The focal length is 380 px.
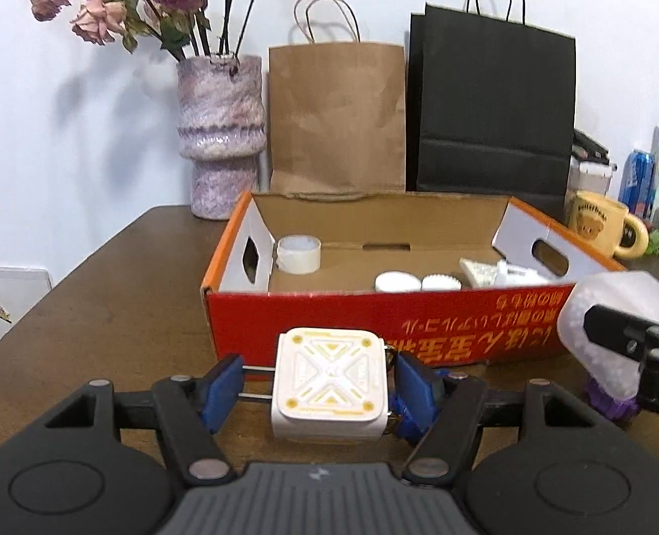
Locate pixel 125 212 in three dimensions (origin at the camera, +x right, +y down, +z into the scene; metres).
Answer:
(-0.398, -0.108, 0.653)

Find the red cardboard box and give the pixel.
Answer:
(373,328)

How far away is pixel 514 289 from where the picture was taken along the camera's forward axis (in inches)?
8.77

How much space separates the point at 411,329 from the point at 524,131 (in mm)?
416

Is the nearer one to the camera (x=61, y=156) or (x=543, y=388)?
(x=543, y=388)

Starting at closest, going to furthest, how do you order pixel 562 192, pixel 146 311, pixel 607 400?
pixel 607 400, pixel 146 311, pixel 562 192

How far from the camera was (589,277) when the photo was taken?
0.17 metres

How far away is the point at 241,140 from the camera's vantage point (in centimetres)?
48.9

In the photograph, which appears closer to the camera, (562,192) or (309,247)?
(309,247)

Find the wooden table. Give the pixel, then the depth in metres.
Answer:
[111,313], 0.306 metres

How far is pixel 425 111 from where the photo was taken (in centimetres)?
47.1

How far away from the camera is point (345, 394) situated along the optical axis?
12.6 cm

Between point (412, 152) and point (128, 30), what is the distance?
44.0 cm

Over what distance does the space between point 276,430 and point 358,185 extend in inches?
18.30

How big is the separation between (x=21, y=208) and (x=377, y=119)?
789mm

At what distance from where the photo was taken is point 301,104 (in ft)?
1.72

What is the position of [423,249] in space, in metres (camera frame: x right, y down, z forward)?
(0.116, -0.022, 0.455)

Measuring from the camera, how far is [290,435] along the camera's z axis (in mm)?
124

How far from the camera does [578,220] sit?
0.48 metres
